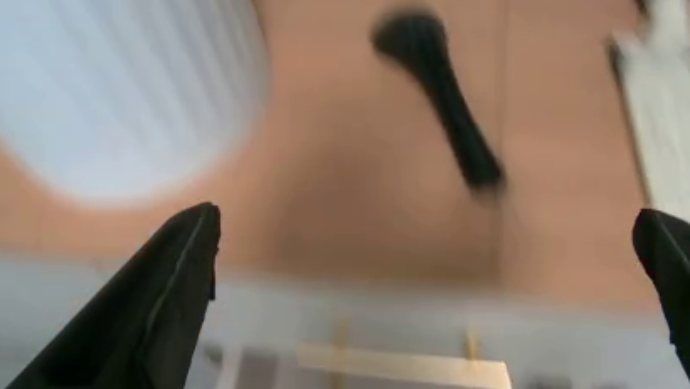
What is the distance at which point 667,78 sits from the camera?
13.37 inches

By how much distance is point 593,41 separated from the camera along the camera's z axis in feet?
1.252

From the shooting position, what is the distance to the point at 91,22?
0.818 ft

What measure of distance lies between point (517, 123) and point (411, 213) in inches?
3.75

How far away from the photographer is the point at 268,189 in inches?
13.01

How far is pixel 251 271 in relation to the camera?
0.309m

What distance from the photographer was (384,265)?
301mm

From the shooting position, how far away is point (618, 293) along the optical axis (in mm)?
281

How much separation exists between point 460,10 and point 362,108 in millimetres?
119

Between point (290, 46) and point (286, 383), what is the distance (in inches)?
16.85

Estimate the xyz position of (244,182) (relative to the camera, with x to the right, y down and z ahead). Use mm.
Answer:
(-59, -7, 334)

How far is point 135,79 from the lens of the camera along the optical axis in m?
0.278

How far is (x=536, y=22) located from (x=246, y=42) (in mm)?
212

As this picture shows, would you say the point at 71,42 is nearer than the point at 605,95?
Yes

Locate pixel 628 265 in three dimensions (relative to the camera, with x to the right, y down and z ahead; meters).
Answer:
(0.155, 0.038, 0.288)
